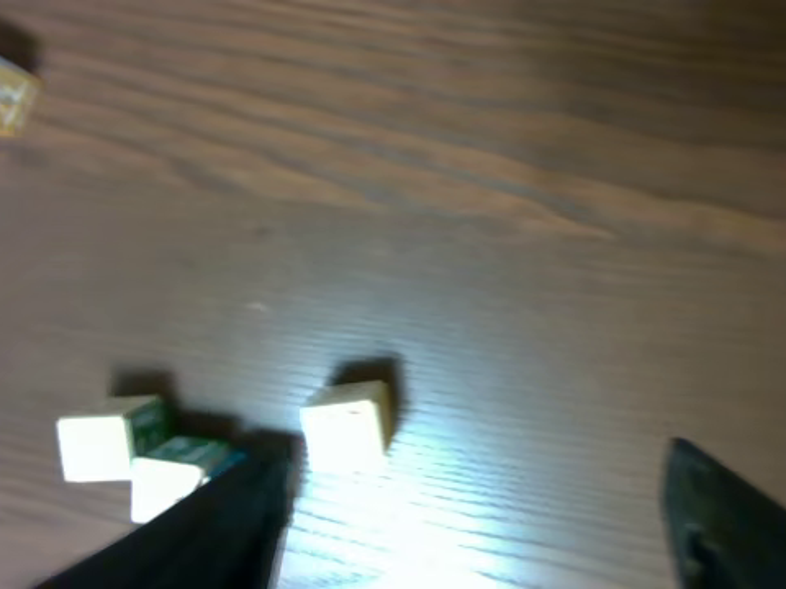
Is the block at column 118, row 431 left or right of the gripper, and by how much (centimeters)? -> 15.3 left
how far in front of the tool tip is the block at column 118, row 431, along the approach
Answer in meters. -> 0.112
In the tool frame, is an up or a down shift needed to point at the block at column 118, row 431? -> down
